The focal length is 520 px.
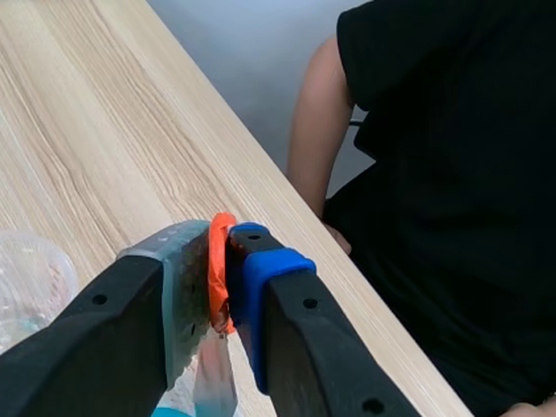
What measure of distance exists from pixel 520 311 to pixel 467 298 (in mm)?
65

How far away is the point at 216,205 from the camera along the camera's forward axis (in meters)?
0.541

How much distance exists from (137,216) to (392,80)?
36.7 cm

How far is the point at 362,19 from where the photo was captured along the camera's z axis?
671 mm

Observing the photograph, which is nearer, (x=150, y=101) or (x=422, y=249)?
(x=150, y=101)

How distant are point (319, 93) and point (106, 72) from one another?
0.285 meters

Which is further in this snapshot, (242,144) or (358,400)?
(242,144)

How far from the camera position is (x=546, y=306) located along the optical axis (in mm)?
638

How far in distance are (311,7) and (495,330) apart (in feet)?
1.827

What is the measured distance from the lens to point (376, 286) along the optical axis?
72.3cm

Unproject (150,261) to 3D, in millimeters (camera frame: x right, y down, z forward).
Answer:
(-25, 10, 100)

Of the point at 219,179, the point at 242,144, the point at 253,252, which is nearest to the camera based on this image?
the point at 253,252

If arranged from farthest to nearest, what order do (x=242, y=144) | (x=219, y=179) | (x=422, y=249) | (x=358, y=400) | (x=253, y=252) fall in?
(x=422, y=249) > (x=242, y=144) > (x=219, y=179) > (x=253, y=252) > (x=358, y=400)

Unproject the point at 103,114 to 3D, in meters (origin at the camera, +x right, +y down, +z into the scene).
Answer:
(-0.191, -0.103, 0.569)

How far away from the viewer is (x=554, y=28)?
55.5 cm

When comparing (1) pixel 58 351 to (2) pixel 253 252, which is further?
(2) pixel 253 252

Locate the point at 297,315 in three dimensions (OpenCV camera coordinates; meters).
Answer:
(0.003, 0.018, 0.085)

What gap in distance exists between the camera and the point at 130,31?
0.673 m

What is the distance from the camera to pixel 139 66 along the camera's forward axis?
2.084 feet

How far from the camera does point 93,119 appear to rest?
55.9cm

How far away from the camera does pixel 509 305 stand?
2.125ft

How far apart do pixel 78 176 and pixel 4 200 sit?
7.2cm

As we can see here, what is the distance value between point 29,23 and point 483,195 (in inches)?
22.75
